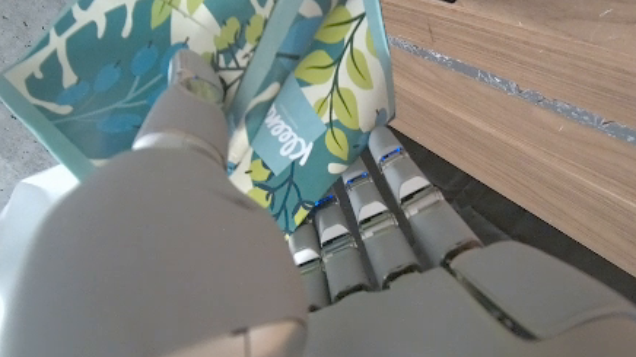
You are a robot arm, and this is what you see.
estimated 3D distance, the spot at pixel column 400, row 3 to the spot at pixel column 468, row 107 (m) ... 0.146
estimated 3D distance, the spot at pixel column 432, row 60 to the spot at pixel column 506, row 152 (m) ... 0.152
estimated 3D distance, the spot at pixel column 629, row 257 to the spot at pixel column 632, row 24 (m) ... 0.321
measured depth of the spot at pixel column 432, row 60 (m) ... 0.415
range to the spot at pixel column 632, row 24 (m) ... 0.203
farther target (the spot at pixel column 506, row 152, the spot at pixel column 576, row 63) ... spot at pixel column 506, row 152
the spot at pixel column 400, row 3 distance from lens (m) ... 0.386
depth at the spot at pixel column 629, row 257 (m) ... 0.378
